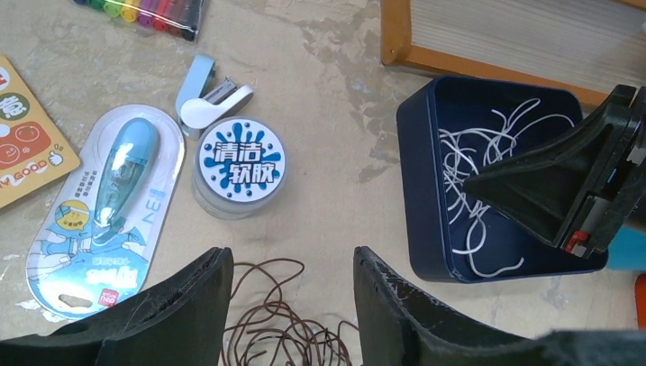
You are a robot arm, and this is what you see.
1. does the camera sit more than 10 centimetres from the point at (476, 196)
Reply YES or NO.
YES
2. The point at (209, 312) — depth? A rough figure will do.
11 centimetres
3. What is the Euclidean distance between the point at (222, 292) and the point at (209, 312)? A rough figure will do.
2 centimetres
